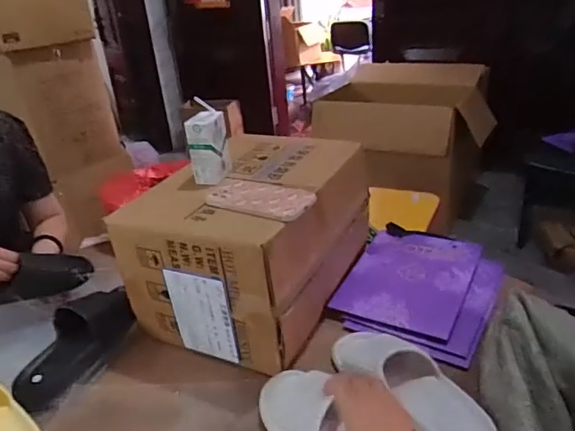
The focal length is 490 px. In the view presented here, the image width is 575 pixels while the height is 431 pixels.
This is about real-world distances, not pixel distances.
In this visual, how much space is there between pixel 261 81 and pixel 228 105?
233 millimetres

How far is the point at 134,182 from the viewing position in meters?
1.135

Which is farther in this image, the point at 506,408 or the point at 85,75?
the point at 85,75

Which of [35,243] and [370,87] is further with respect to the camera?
[370,87]

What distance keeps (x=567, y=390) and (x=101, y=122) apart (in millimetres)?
1730

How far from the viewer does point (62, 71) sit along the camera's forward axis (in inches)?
67.70

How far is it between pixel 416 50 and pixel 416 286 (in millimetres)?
1823

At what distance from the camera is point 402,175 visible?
190.5 centimetres

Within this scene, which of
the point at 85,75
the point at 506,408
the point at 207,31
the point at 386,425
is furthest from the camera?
the point at 207,31

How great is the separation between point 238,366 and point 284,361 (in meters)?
0.081

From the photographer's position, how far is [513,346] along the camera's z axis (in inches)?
26.12

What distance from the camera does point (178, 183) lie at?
0.809m

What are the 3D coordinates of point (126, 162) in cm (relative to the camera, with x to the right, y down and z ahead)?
(-64.1, -21.1, 196.2)

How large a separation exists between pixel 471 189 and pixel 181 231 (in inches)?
55.39

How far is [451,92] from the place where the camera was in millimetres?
1767

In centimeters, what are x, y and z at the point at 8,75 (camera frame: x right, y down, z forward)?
(-91.5, -46.1, 162.1)

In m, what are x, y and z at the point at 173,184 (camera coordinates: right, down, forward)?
(-0.187, -0.051, 0.807)

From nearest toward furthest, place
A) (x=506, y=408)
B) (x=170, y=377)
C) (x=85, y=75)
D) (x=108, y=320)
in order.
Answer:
(x=506, y=408)
(x=170, y=377)
(x=108, y=320)
(x=85, y=75)

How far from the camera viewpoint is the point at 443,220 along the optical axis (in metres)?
1.848

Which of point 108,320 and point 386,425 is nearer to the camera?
point 386,425

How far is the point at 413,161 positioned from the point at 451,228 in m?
0.300

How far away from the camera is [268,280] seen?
0.647m

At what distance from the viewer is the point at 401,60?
96.57 inches
